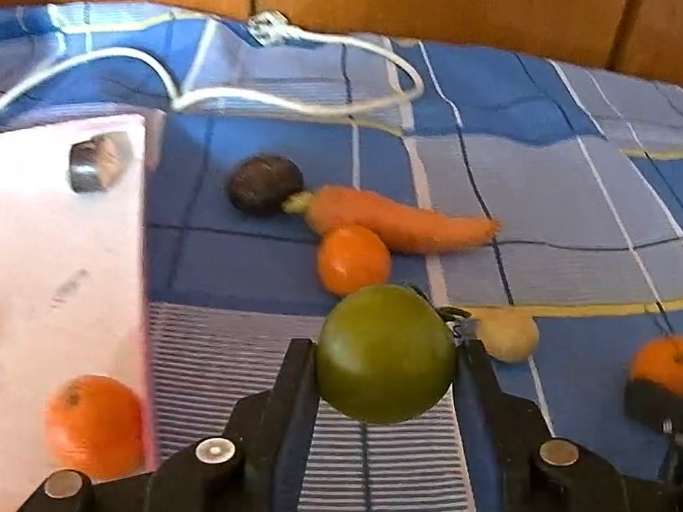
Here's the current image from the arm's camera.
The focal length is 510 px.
### Scanning the photo bottom row first and moving up, which gets encountered later, the green fruit seen at (386,358) or the carrot?
The carrot.

### Starting at the dark fruit seen at (261,181) and applying the offset to the carrot twice, on which side of the carrot do you land, left or right?
Right.

### Assuming the green fruit seen at (386,358) and the carrot were identical in real size, which would cover fewer pixels, the carrot or the green fruit seen at (386,358)?
The carrot.

### If this photo were printed on thin paper and viewed through the back against a light, would the carrot appear to the right or left of the dark fruit seen at (261,181)?
Left.

